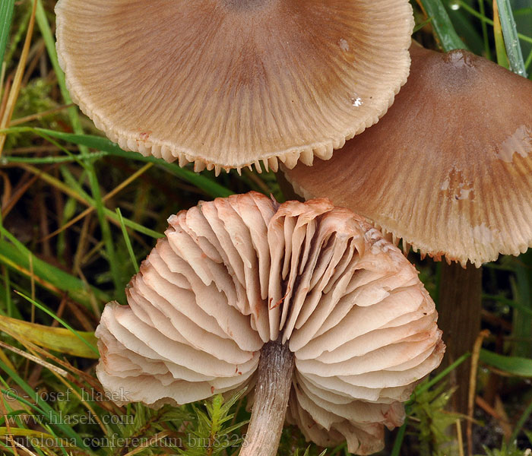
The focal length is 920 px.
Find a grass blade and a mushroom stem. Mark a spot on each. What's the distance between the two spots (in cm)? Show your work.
Grass blade: pixel (61, 323), depth ≈ 9.2 cm
Mushroom stem: pixel (459, 322), depth ≈ 10.8 cm
Offset across the image ≈ 4.3 cm
Depth offset = 10.8 − 9.2 = 1.6 cm
Distance = √(offset across the image² + depth offset²) = √(4.3² + 1.6²) = 4.6 cm
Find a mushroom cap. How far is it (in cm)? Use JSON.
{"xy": [266, 302], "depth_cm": 8.8}
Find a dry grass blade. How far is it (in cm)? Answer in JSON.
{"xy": [103, 200], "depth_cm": 11.9}
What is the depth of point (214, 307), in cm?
8.5
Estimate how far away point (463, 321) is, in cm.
10.8
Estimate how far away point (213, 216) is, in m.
0.08
